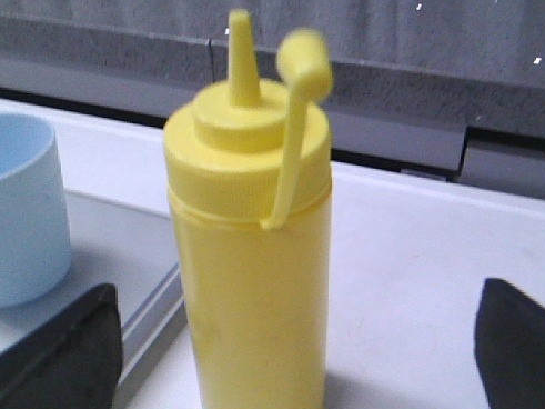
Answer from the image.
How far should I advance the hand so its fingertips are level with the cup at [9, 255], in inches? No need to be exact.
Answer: Approximately 6 inches.
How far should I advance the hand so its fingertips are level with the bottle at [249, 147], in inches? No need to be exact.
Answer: Approximately 3 inches.
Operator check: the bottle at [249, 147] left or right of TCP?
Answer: Left for the bottle at [249, 147].
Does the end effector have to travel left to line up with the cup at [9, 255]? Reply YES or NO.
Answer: YES
